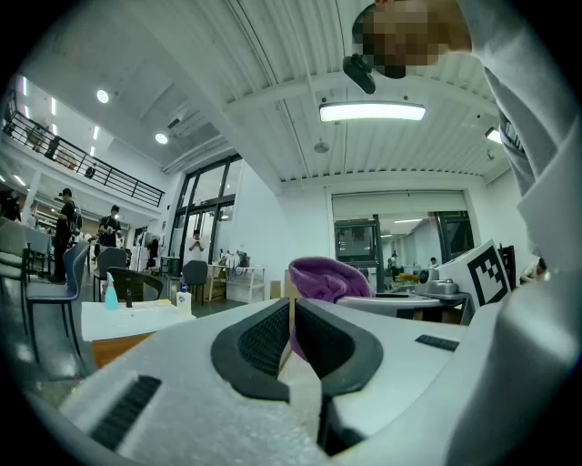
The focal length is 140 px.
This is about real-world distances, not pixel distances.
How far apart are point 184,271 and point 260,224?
1.78m

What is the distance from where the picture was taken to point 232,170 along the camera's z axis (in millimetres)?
4301

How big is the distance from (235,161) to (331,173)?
11.324ft

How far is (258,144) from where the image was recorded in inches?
77.43

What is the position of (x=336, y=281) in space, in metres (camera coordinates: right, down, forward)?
(0.057, 0.065, 0.159)

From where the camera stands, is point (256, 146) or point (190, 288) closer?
point (256, 146)

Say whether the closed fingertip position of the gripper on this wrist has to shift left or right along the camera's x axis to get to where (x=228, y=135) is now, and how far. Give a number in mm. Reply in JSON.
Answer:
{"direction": "left", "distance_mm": 807}

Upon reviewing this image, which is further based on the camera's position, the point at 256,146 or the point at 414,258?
the point at 414,258

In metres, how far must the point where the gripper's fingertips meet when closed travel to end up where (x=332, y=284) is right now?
0.07

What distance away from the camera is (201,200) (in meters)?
4.31

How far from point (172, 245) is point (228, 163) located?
12.311ft

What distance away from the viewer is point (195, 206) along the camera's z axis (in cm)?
429.8

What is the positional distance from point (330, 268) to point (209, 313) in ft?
7.99

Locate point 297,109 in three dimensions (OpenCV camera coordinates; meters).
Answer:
(0.102, -1.489, 1.391)

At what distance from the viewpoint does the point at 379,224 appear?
2569 millimetres

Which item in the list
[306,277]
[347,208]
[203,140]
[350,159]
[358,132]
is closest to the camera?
[306,277]

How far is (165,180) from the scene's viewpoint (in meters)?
4.83

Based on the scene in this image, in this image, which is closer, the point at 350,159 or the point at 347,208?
the point at 350,159

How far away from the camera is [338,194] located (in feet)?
9.47

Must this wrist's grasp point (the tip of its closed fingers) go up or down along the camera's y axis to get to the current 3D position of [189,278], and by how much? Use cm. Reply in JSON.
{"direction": "down", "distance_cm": 75.5}

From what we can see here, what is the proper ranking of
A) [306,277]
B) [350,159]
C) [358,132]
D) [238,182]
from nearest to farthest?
[306,277], [358,132], [350,159], [238,182]

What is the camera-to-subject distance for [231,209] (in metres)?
3.89

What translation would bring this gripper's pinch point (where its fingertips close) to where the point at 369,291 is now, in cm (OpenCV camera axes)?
(9.2, 2.5, 3.9)

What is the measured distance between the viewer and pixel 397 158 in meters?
1.98

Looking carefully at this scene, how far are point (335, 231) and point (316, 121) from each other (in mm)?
2037

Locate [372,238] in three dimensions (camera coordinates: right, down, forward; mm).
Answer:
(1702, 188, 2571)

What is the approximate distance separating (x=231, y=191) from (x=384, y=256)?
173.44 inches
